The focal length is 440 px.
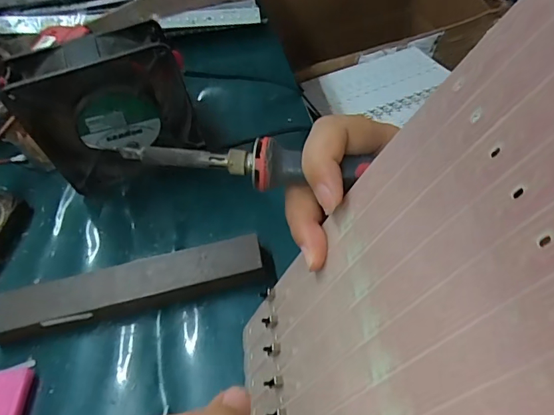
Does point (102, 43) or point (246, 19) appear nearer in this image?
point (102, 43)

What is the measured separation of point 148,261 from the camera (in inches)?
13.70

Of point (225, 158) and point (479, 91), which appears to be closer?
point (479, 91)

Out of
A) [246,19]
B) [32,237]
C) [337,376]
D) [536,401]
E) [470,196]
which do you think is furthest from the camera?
[246,19]

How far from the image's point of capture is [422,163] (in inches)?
6.45

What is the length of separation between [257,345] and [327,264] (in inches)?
3.85

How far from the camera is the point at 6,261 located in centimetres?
39.6

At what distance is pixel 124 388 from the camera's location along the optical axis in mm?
315

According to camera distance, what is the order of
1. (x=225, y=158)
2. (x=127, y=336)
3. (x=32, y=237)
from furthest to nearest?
(x=32, y=237) → (x=127, y=336) → (x=225, y=158)

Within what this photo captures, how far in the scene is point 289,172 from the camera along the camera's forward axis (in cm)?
22.5

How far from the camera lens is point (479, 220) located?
5.24 inches

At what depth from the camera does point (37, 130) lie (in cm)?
36.6

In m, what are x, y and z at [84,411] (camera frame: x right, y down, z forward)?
(-0.122, 0.132, 0.311)

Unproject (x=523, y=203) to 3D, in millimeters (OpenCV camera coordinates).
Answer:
(71, -1, 120)

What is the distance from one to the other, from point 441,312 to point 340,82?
27.52 inches

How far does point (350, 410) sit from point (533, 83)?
138 millimetres

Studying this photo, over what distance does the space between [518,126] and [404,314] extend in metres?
0.075

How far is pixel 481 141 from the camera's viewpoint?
13.9 cm

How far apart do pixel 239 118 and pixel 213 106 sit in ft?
0.099

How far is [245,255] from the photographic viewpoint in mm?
336

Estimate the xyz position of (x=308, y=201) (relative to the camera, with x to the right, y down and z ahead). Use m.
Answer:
(0.017, -0.003, 0.227)

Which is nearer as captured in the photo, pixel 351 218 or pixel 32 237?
pixel 351 218
